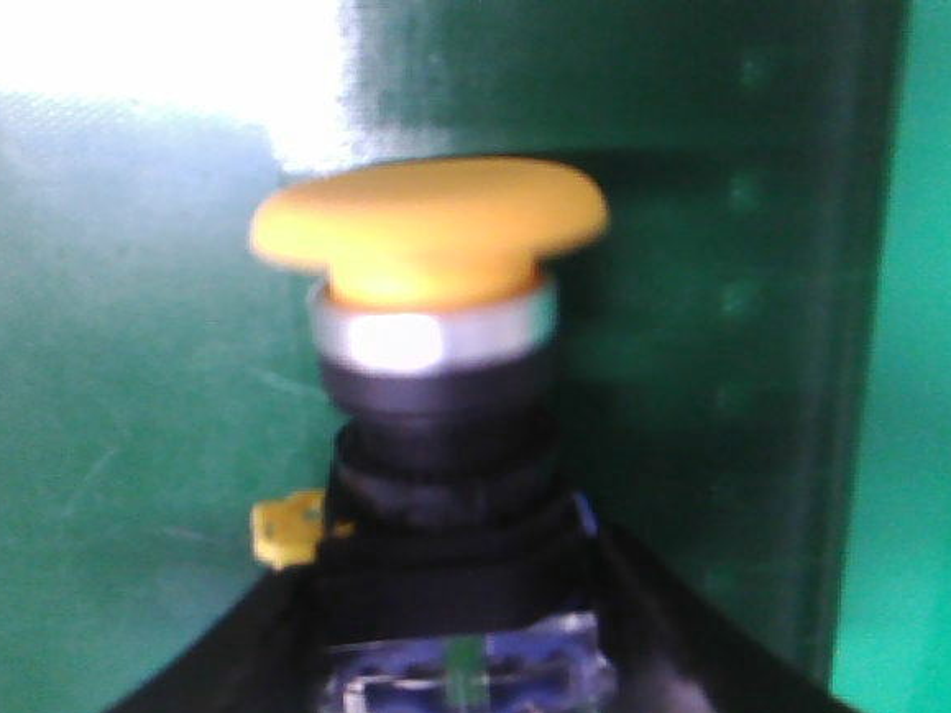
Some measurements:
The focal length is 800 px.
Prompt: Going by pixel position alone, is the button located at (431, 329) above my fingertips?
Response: Yes.

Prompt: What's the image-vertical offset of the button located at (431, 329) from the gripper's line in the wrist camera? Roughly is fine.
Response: Nudge it 2 in up.

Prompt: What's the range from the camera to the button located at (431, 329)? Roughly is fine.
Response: Around 3 in.

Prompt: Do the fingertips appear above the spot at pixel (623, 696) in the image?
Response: Yes.

